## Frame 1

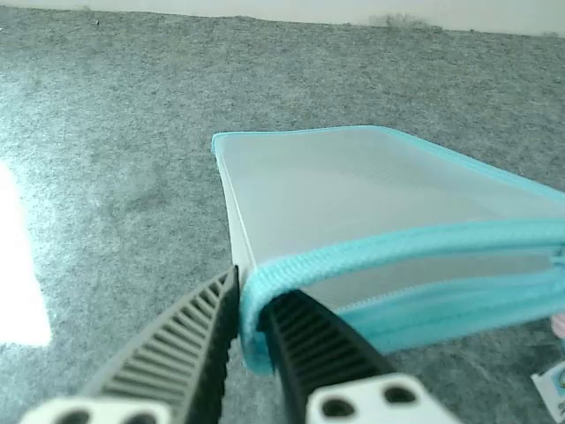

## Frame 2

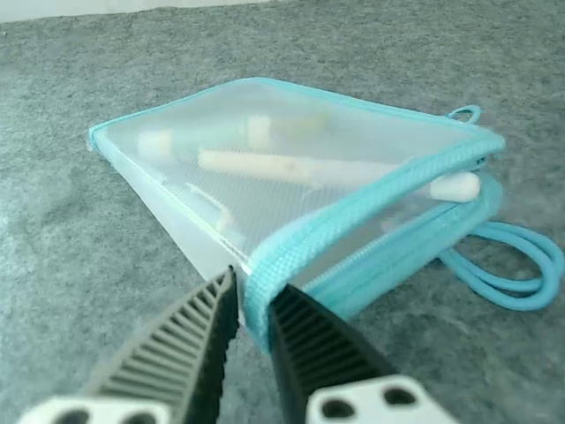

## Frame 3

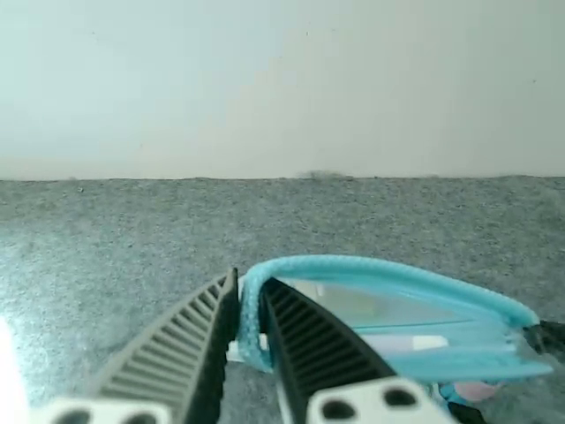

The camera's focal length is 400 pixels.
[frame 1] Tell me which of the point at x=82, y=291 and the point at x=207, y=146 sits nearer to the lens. the point at x=82, y=291
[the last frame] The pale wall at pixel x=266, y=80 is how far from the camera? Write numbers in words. four hundred eighty-seven millimetres
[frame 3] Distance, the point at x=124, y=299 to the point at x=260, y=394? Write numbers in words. one hundred seventy-six millimetres
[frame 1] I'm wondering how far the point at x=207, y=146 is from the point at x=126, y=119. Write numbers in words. seventy millimetres
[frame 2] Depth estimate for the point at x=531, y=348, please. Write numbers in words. one hundred seventy-nine millimetres
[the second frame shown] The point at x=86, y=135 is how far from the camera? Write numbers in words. two hundred sixty-eight millimetres
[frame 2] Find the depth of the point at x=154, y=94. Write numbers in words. two hundred ninety-three millimetres
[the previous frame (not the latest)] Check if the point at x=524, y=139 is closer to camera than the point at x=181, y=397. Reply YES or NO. NO
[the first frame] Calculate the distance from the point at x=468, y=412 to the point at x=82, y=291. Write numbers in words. two hundred fifteen millimetres
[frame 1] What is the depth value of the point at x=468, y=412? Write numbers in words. one hundred ninety-seven millimetres
